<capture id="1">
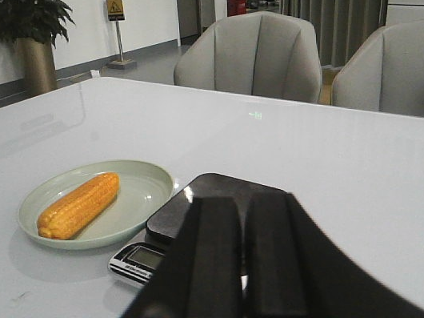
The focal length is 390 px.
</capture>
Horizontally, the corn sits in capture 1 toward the left.
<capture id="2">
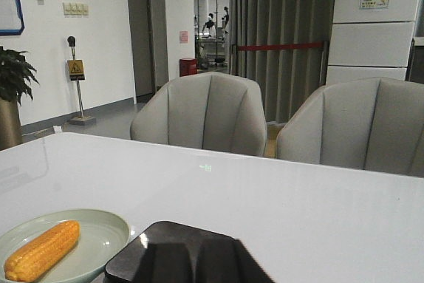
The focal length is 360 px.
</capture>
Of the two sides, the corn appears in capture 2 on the left.
